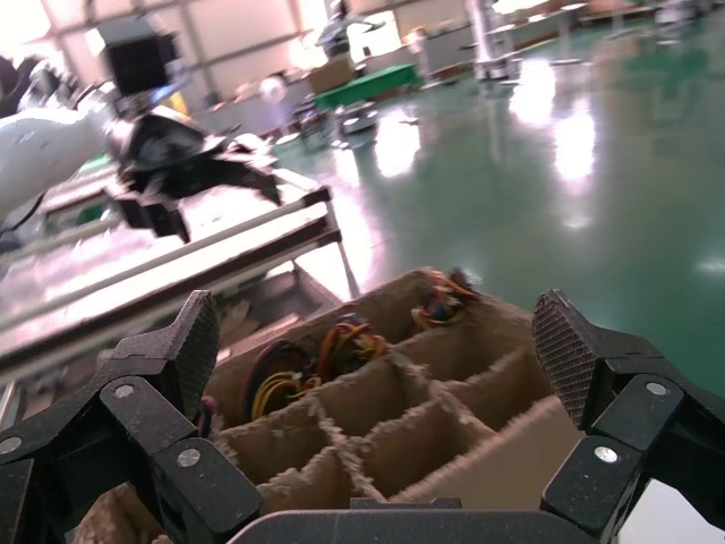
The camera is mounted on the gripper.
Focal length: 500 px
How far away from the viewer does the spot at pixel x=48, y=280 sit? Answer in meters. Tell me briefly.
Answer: About 1.4 m from the camera.
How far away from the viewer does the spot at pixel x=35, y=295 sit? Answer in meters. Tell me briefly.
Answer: About 1.3 m from the camera.
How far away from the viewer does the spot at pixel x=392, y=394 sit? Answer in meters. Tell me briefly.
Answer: About 0.5 m from the camera.
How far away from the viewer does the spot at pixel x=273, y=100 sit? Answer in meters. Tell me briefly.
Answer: About 6.7 m from the camera.
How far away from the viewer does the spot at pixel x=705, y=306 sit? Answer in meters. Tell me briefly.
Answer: About 2.1 m from the camera.
